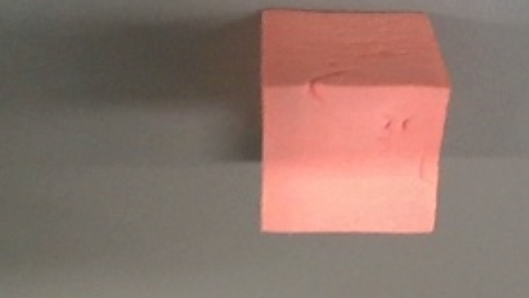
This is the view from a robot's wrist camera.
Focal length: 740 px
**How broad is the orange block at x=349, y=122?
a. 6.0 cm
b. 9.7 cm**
a

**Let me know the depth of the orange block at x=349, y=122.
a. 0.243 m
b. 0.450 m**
a

